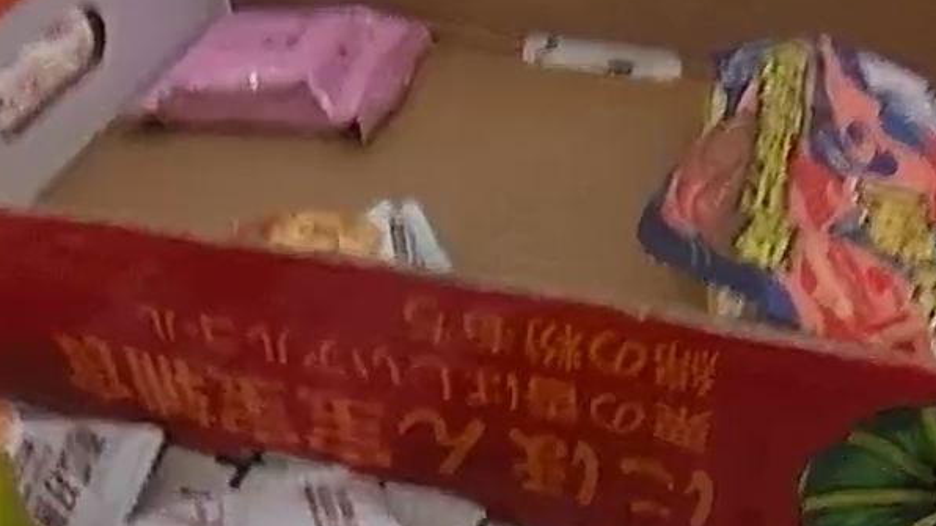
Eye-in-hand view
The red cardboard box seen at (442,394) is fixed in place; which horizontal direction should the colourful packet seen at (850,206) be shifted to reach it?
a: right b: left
b: left
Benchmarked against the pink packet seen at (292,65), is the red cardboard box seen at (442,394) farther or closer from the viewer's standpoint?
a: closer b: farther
a: closer
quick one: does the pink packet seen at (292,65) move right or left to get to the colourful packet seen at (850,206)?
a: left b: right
b: right
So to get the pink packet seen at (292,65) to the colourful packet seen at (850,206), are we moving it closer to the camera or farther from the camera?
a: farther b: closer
b: closer
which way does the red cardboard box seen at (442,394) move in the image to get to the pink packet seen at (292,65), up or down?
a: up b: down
a: up
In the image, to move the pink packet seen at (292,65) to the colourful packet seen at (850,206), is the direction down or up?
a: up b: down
b: down
